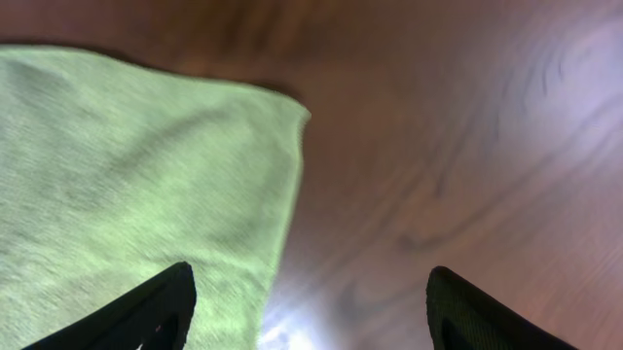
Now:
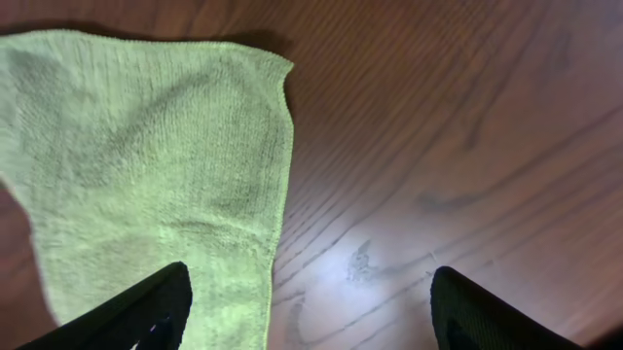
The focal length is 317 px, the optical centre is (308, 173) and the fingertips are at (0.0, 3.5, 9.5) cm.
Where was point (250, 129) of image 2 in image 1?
[258, 167]
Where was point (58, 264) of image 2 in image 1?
[8, 305]
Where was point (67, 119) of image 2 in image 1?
[67, 137]
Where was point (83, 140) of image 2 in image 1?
[80, 160]
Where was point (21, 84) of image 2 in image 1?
[23, 96]
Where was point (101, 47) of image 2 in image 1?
[121, 72]
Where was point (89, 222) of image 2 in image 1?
[65, 251]
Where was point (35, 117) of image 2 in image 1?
[31, 131]
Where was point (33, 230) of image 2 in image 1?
out of view
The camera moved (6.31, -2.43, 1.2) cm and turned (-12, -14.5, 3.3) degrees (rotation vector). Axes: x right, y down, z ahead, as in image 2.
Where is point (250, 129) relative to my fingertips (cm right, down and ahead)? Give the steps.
In image 1: (258, 167)
Lens distortion: small
Corrected for the turn = (258, 167) rotated by (12, 14.5, -3.3) degrees = (337, 100)
Parallax in x = 337 − 250 = 87 px
Pixels from centre = 337 − 308 = 29 px
Depth = (focal length × move right − pixels from centre × move ahead) ÷ parallax = (317 × 6.31 − 29 × 1.2) ÷ 87 = (2000.27 − 34.8) ÷ 87 = 1965.47 ÷ 87 = 22.6 cm
Right of the camera = (x − centre x) × depth ÷ focal length = (250 − 308) × 22.6 ÷ 317 = -4.1 cm
Down from the camera = (y − centre y) × depth ÷ focal length = (129 − 173) × 22.6 ÷ 317 = -3.1 cm
From the fingertips = (right, down, depth) − fingertips = (-4.1, -3.1, 22.6) − (0.0, 3.5, 9.5) = (-4.1, -6.6, 13.1) cm
Between the fingers? no
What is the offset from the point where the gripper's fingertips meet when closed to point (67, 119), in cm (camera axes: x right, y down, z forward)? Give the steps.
In image 1: (67, 137)
Lens distortion: small
Corrected for the turn = (67, 137) rotated by (12, 14.5, -3.3) degrees = (166, 88)
Parallax in x = 166 − 67 = 99 px
Pixels from centre = 166 − 308 = -142 px
Depth = (focal length × move right − pixels from centre × move ahead) ÷ parallax = (317 × 6.31 − (-142) × 1.2) ÷ 99 = (2000.27 − (-170.4)) ÷ 99 = 2170.67 ÷ 99 = 21.9 cm
Right of the camera ≈ -16.9 cm
Down from the camera ≈ -3.8 cm
From the fingertips = (right, down, depth) − fingertips = (-16.9, -3.8, 21.9) − (0.0, 3.5, 9.5) = (-16.9, -7.3, 12.4) cm
Between the fingers? no
